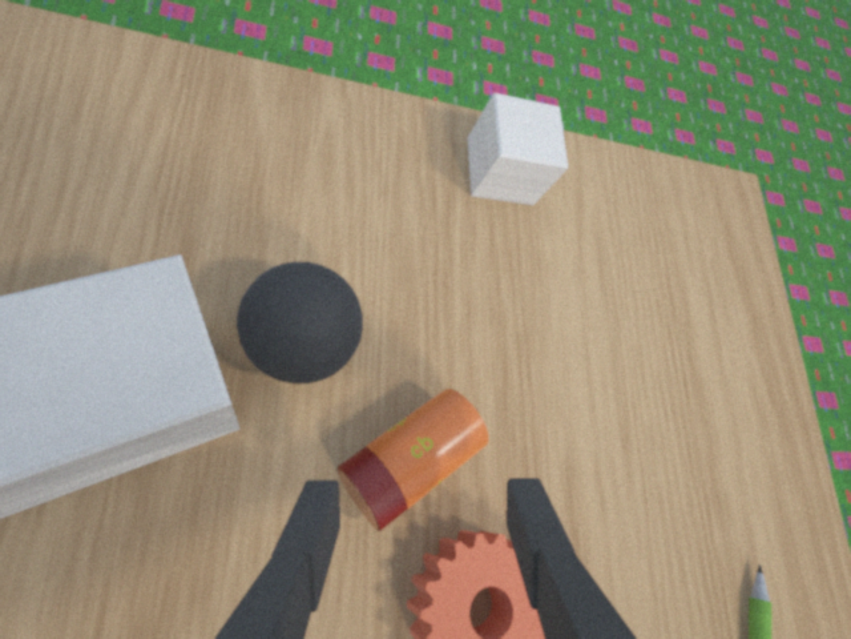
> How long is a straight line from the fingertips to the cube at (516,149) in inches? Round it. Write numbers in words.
Six inches
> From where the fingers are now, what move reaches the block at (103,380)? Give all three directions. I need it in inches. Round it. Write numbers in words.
Left: three inches, up: two inches and back: one inch
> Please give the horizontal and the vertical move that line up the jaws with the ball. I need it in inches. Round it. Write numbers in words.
Left: one inch and up: two inches
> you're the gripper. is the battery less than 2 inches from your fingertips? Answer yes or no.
Yes
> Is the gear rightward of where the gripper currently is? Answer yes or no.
Yes
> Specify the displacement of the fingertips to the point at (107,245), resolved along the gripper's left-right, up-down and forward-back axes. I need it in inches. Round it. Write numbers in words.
Left: five inches, up: three inches and forward: two inches
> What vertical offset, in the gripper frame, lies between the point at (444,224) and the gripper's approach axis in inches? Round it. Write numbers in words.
Up: three inches
